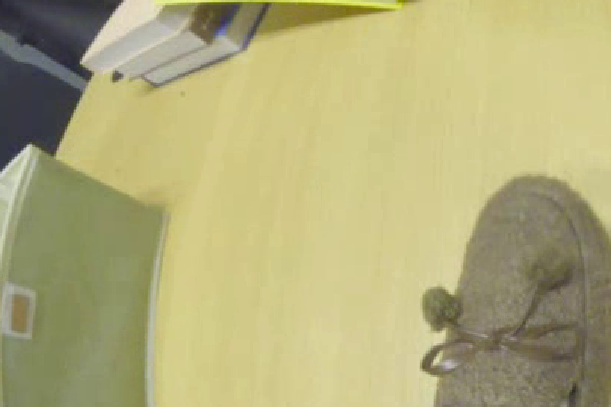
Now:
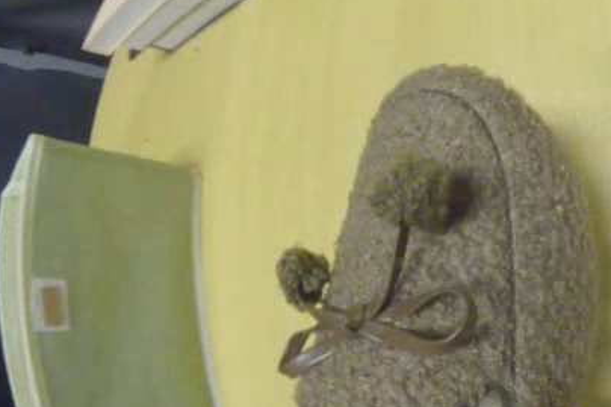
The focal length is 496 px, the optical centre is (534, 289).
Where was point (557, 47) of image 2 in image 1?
[507, 159]
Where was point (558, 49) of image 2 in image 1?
[508, 161]
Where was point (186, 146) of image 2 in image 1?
[159, 185]
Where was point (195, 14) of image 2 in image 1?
[190, 57]
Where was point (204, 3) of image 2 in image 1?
[201, 49]
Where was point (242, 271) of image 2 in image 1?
[197, 315]
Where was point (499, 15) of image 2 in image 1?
[463, 122]
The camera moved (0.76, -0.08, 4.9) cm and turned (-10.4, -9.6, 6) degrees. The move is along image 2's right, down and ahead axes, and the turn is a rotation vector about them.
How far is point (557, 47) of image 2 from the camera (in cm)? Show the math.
In image 1: (507, 159)
Lens distortion: too large to triangulate
Estimated depth ≈ 24.0 cm
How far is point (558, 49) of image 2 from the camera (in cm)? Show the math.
In image 1: (508, 161)
Lens distortion: too large to triangulate
Estimated depth ≈ 23.9 cm
